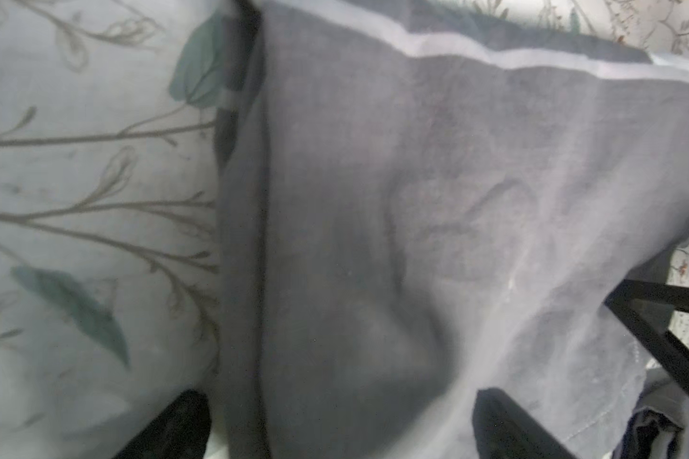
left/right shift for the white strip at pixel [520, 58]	77 millimetres right
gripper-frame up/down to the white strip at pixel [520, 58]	85 millimetres up
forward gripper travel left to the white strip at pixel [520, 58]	86 millimetres
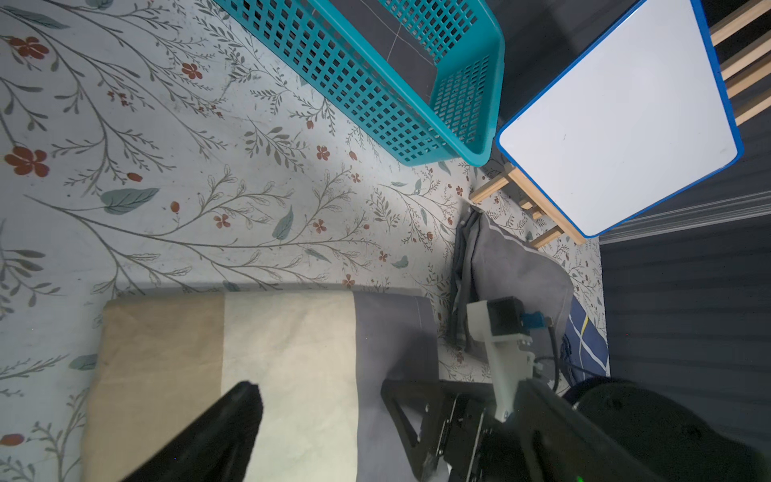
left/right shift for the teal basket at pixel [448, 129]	63 millimetres right
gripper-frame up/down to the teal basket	59 millimetres up
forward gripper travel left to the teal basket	220 millimetres
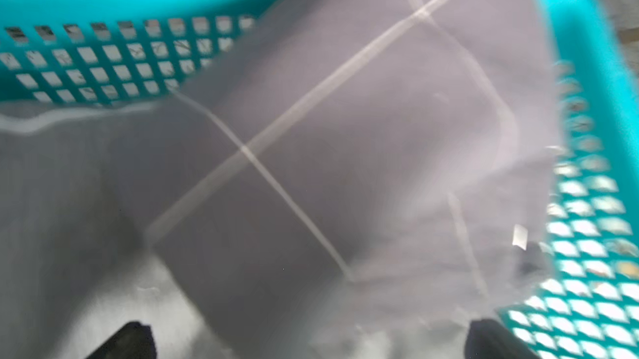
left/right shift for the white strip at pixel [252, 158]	16 millimetres left
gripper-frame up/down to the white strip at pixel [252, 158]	40 millimetres up
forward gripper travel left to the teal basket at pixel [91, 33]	87 millimetres
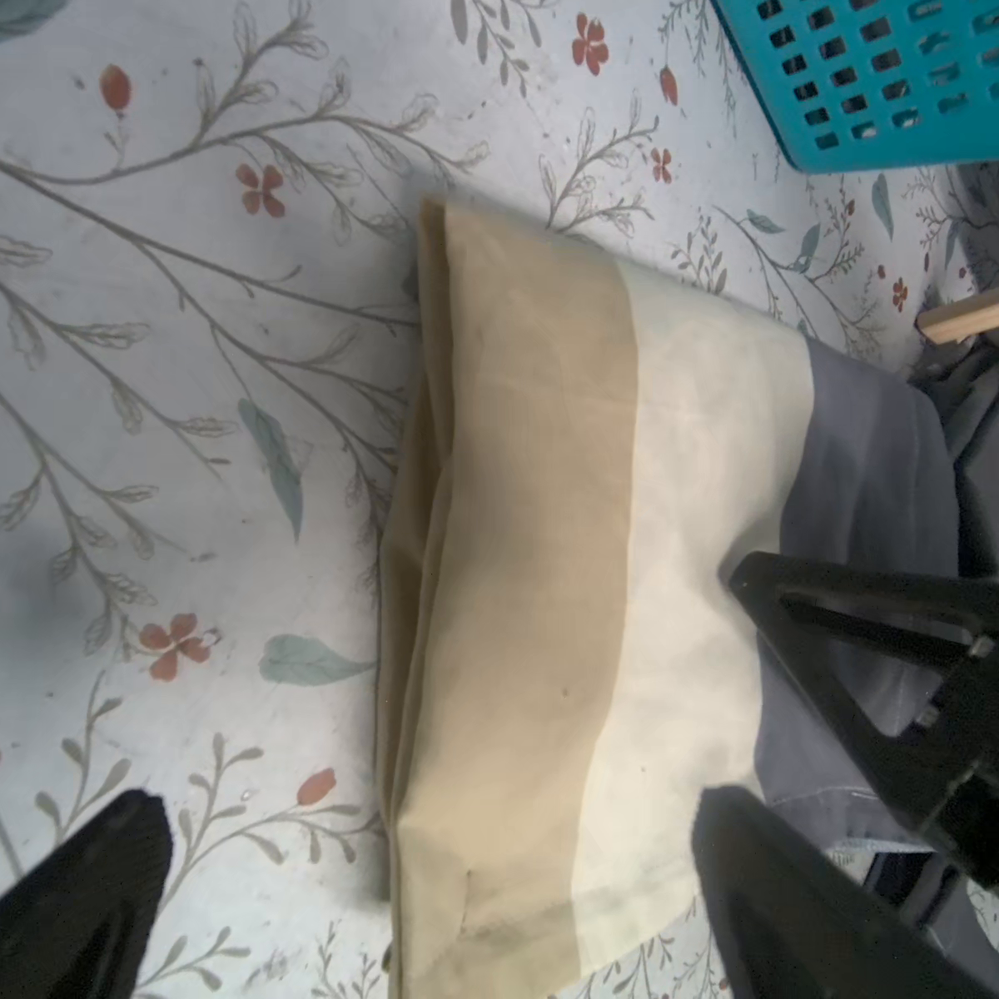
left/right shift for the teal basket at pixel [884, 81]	155 millimetres right
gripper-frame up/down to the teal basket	120 millimetres up
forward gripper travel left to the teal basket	164 millimetres
